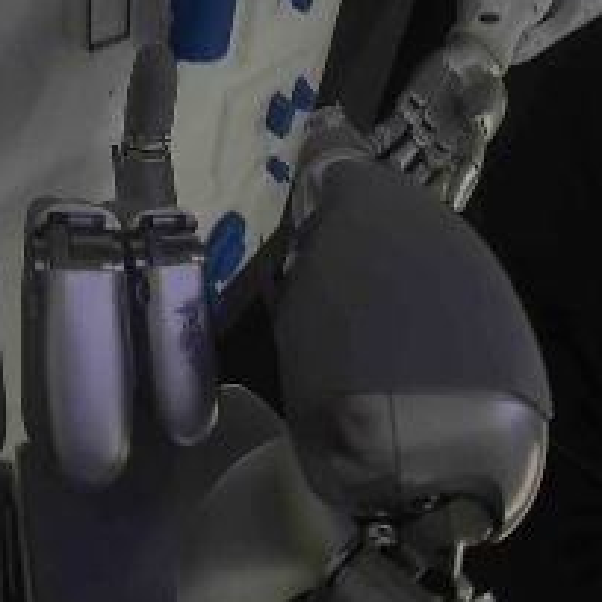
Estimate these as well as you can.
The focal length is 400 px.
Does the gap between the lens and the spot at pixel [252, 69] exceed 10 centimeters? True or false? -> true
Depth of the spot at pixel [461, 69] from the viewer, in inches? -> Approximately 13.2 inches.
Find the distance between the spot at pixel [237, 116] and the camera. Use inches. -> The spot at pixel [237, 116] sits about 9.7 inches away.
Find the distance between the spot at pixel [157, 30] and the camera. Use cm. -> Somewhere near 12.7 centimeters.
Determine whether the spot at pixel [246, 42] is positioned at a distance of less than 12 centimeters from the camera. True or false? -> false
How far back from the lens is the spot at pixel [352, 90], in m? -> Depth: 0.489 meters.
